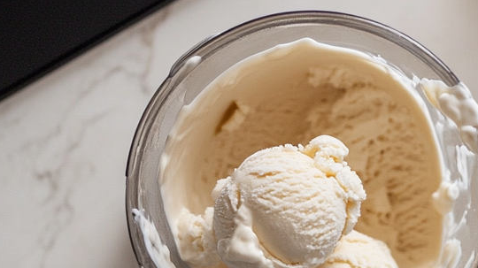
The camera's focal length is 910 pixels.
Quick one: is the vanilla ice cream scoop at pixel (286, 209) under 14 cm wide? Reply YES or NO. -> YES.
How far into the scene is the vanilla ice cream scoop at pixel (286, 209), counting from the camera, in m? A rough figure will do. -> 0.29 m.
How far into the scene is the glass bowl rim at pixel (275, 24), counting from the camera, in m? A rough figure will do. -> 0.34 m.
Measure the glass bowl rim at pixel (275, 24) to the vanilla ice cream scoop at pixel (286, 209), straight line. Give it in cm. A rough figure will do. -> 8 cm.
